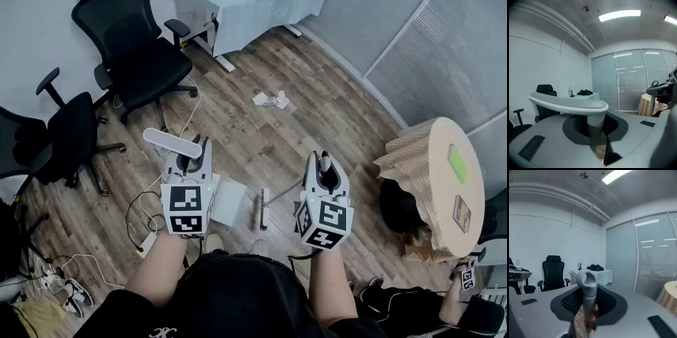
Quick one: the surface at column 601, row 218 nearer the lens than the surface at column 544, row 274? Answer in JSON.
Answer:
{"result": false}
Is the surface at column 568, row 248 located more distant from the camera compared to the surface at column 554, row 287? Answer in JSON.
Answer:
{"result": true}
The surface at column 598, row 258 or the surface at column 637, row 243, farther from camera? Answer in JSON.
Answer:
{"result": "surface at column 598, row 258"}
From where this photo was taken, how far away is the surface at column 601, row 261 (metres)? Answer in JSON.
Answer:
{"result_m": 2.26}
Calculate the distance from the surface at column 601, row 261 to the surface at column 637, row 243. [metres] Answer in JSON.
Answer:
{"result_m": 1.44}
